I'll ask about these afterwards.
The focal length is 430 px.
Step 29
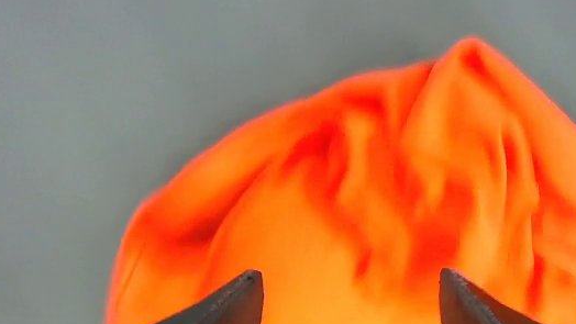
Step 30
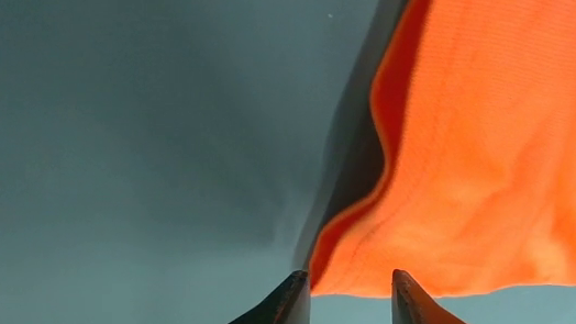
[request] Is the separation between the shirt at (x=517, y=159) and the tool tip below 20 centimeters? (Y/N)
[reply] Y
